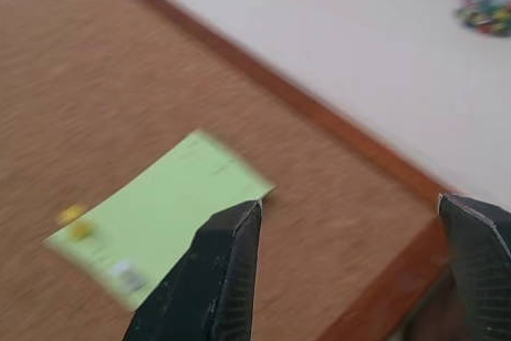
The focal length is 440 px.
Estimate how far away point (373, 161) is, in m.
0.230
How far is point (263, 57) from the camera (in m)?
0.294
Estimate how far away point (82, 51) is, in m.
0.265
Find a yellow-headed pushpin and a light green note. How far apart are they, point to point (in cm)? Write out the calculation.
Yellow-headed pushpin: at (80, 227), depth ≈ 18.2 cm
Light green note: at (146, 224), depth ≈ 18.7 cm
Gap across the image ≈ 2.6 cm
Depth gap = 18.7 − 18.2 = 0.5 cm
Straight-line distance = √(gap across the image² + depth gap²) = √(2.6² + 0.5²) = 2.6 cm
